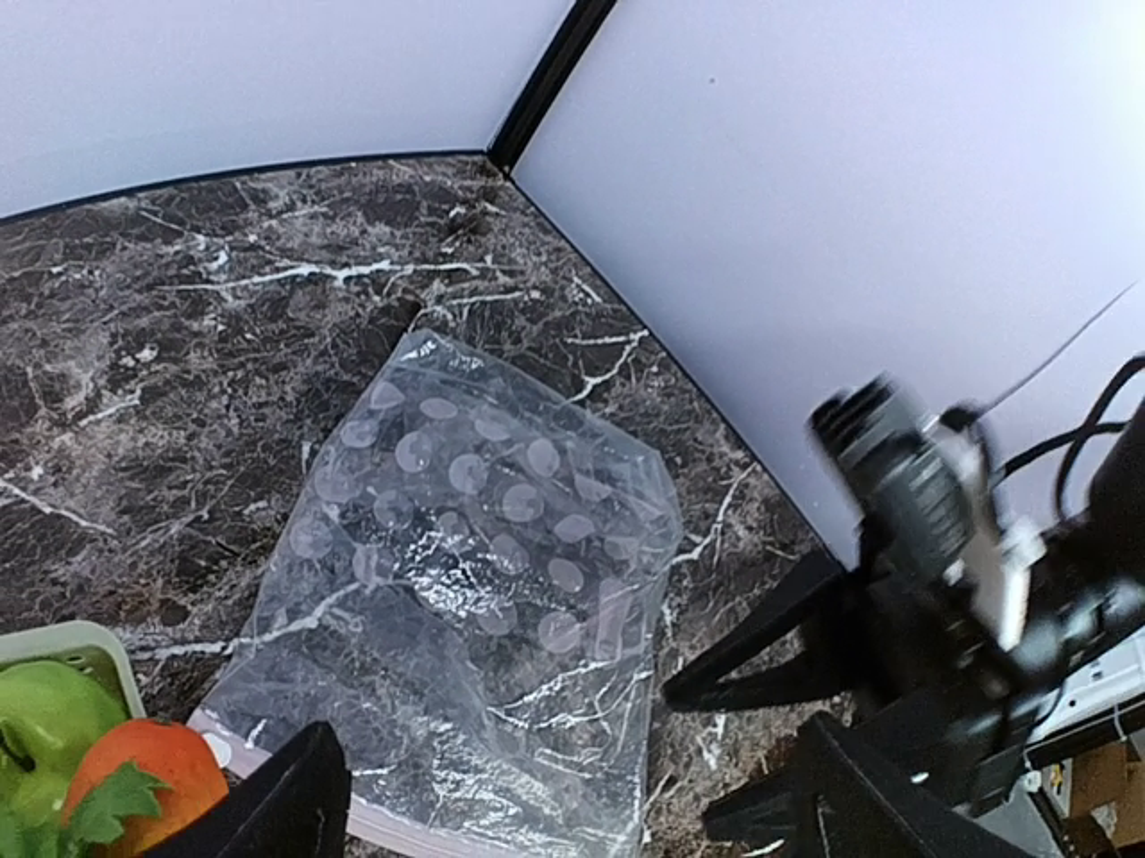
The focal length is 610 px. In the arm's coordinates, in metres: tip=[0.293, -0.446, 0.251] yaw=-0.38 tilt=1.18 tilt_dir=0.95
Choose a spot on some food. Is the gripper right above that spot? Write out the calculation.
Food: pixel (169, 751)
Spot straight below the gripper: (334, 810)
Error right in the image: about -0.073 m
Error up in the image: about -0.001 m
Image right, in the arm's axes = (cos(yaw), sin(yaw)) = (cos(-0.38), sin(-0.38)) = (0.929, -0.371)
Image up, in the arm's axes = (-sin(yaw), cos(yaw)) = (0.371, 0.929)
Move = error right * image right + error up * image up = -0.073 * (0.929, -0.371) + (-0.001) * (0.371, 0.929) = (-0.068, 0.026) m
New position = tip + move = (0.293, -0.446) + (-0.068, 0.026) = (0.225, -0.420) m
Distance to move = sqrt((-0.068)^2 + 0.026^2) = 0.073 m
Lined up (within 0.02 m)? 0.073 >= 0.02, so no
